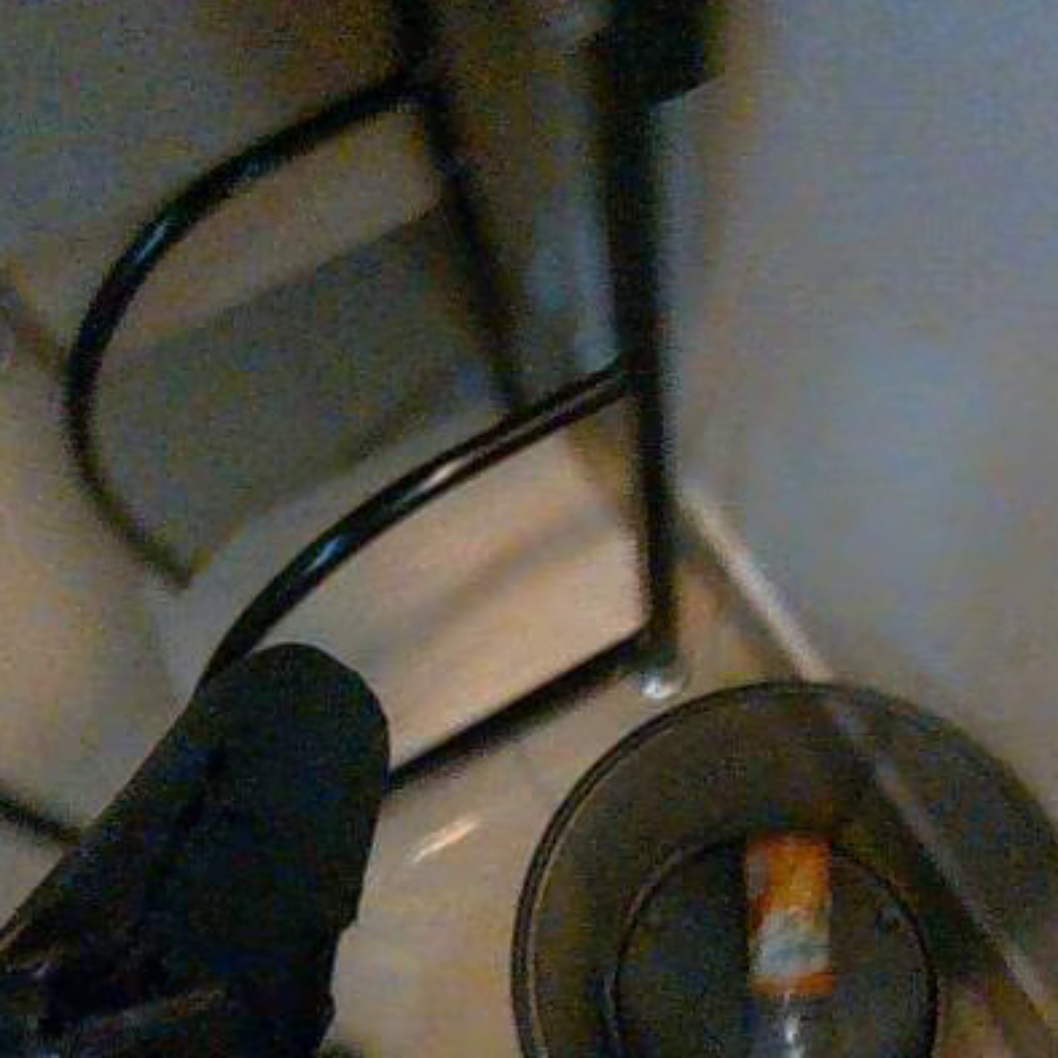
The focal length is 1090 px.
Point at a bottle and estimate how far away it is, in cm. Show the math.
Location: (788, 898)
Edges: (751, 994), (831, 992)
Apparent size = √((831 - 751)² + (994 - 992)²) = 80 px
Real size ≈ 4.9 cm
Distance = focal length · real size / apparent size = 1090 · 4.9 / 80 = 66.8 cm
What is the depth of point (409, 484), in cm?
51.2
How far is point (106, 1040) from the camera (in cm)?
6.0
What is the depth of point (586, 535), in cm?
79.8
